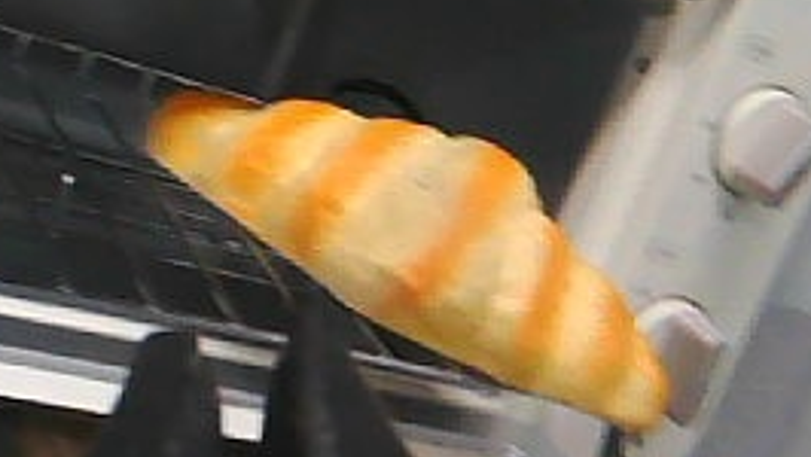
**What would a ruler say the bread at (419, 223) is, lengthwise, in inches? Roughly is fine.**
Maybe 6 inches.

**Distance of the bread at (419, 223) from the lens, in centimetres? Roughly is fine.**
39 centimetres.

